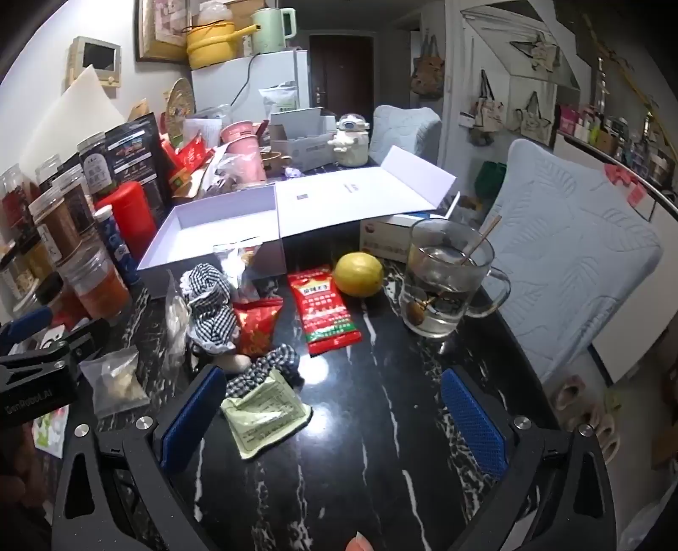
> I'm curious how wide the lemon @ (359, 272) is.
57 millimeters
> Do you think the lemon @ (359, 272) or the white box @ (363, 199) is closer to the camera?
the lemon
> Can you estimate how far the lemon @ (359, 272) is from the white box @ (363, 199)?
144 millimeters
